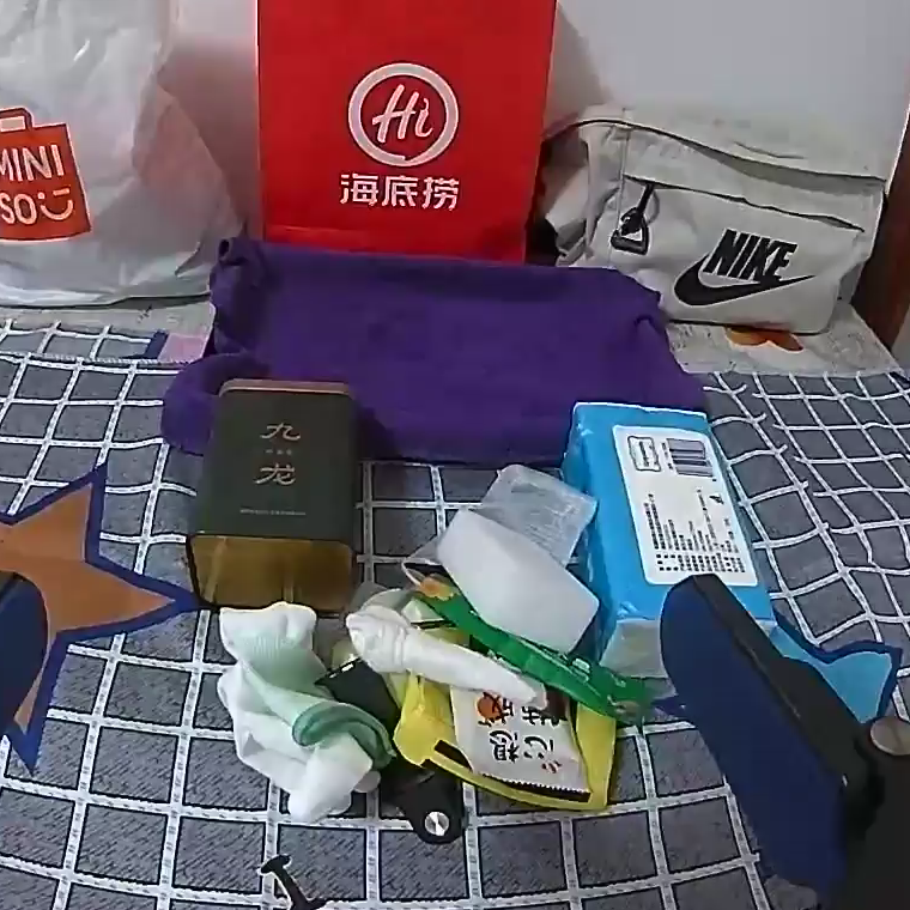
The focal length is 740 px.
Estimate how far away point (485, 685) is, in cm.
27.6
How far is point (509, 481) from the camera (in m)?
0.429
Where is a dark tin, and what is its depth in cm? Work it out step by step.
Position in the image: (275, 497)
Edge pixels: (196, 494), (360, 500)
Apparent size = √((360 - 196)² + (500 - 494)²) = 164 px
Actual size ≈ 8.0 cm
Depth = focal length · actual size / apparent size = 740 · 8.0 / 164 = 36.1 cm
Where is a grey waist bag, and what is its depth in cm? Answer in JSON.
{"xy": [728, 222], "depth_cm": 57.1}
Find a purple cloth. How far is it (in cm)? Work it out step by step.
Position in the image: (441, 353)
Edge pixels: (204, 345), (682, 368)
Apparent size = √((682 - 204)² + (368 - 345)²) = 479 px
Actual size ≈ 34.7 cm
Depth = focal length · actual size / apparent size = 740 · 34.7 / 479 = 53.6 cm
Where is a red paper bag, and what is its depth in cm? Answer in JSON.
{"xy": [405, 102], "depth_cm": 54.3}
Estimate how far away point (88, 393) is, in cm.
49.9
